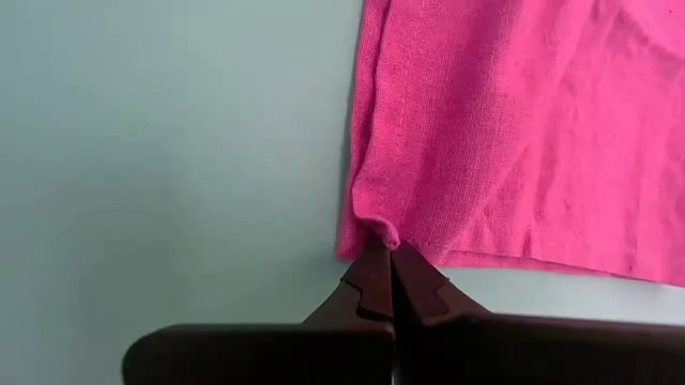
Q1. The surface at (46,50) from the surface at (148,74), distance? In inches, please.
A1. It's about 1 in.

Q2. I want to know how far the surface at (56,110) is from the camera. In inches, please.
A2. I'd say 3 in.

Q3. Find the depth of the surface at (514,301). In inches, please.
A3. The camera is 6 in from the surface at (514,301).

Q4. Guess how far the surface at (46,50) is from the lens. In inches, please.
A4. Roughly 3 in from the viewpoint.

Q5. Give me the range from the camera to the surface at (141,81). In inches, please.
A5. I'd estimate 4 in.

